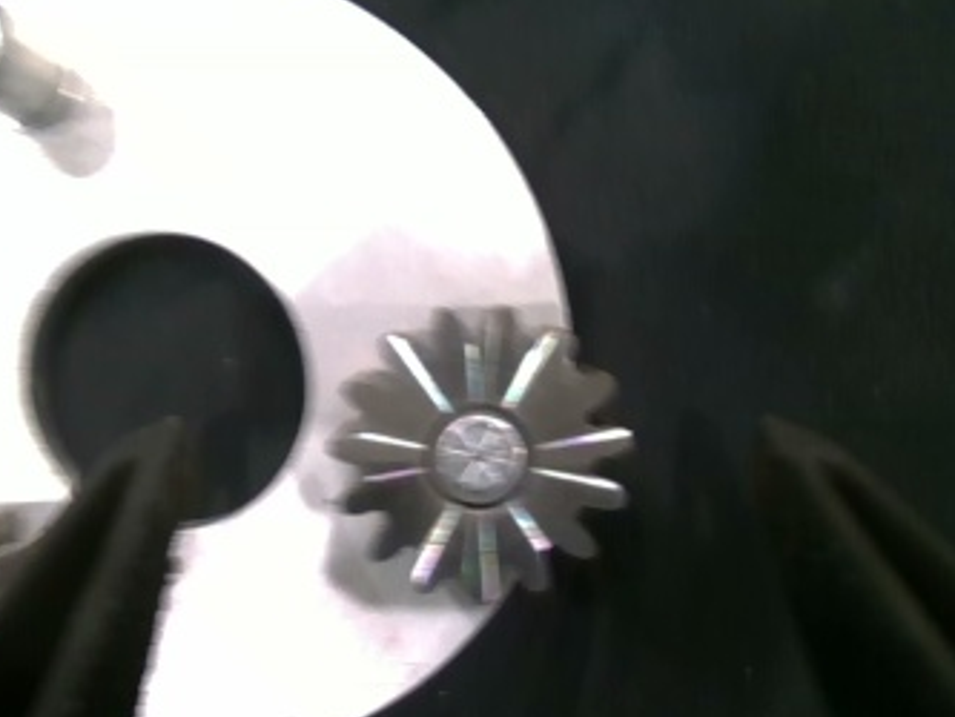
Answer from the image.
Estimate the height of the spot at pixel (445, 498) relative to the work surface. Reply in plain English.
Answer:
It's 3.2 cm up.
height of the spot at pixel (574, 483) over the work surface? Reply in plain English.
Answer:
Its height is 3.1 cm.
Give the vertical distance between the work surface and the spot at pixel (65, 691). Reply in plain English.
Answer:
Its height is 9.2 cm.
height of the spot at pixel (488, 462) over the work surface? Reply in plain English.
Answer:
Its height is 3.2 cm.
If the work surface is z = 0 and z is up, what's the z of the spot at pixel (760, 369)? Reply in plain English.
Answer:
Its height is 0.0 cm.
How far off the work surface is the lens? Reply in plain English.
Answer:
It's 16.6 cm up.
